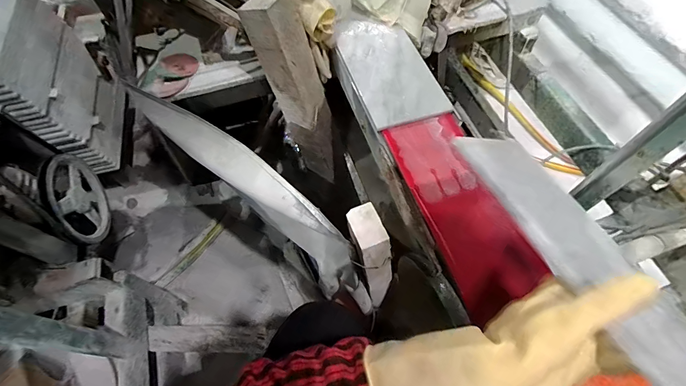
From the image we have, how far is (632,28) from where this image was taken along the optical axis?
1.890 m

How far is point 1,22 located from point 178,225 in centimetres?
73.6

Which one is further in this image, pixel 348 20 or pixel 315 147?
pixel 315 147

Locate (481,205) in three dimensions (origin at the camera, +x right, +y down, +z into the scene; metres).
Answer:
(0.218, 0.020, 0.547)

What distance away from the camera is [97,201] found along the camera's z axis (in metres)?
0.802

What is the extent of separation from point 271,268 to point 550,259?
1036 mm

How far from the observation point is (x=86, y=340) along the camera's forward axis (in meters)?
0.626

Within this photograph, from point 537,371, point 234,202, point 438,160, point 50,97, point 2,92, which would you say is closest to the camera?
point 537,371

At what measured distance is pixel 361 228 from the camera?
1.830 ft

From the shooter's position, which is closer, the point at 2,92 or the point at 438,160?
the point at 438,160

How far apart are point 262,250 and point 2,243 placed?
728 mm

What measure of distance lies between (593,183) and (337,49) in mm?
682

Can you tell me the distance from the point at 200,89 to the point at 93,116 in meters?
0.546

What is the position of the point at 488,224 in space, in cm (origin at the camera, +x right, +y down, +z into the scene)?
(22.2, 4.8, 53.1)

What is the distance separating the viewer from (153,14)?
80.4 centimetres

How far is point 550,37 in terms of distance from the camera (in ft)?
5.888

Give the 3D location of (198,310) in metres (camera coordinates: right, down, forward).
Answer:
(-0.478, 0.388, 1.149)

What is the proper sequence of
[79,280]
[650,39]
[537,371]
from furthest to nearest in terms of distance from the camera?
[650,39]
[79,280]
[537,371]

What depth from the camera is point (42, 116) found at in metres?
0.921

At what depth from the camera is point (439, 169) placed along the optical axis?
584 mm

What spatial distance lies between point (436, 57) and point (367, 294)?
1.186 m

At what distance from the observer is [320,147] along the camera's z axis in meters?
0.845

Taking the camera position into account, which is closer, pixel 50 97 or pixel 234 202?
pixel 50 97
